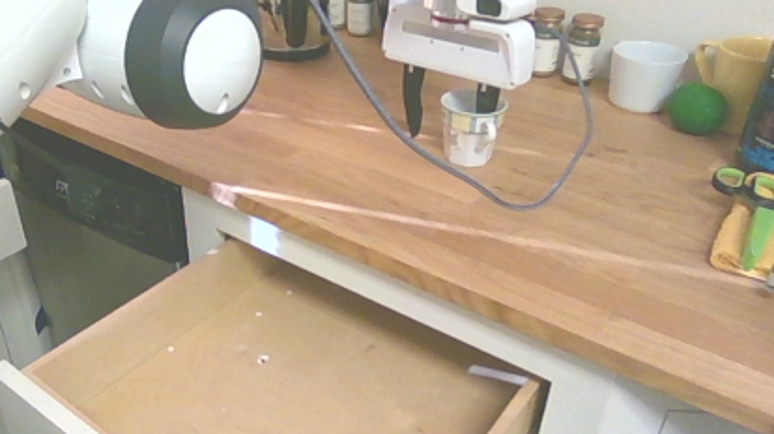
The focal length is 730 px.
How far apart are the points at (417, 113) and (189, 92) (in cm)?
55.0
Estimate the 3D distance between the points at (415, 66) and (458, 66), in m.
0.07
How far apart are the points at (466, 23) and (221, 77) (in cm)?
47.7
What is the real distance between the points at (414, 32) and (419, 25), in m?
0.01
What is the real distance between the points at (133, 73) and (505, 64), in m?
0.51
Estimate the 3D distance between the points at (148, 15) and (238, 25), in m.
0.06
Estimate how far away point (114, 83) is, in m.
0.48
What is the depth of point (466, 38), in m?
0.86
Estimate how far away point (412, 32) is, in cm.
91.0
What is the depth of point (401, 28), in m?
0.92
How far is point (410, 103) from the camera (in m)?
0.96
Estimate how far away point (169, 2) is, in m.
0.45
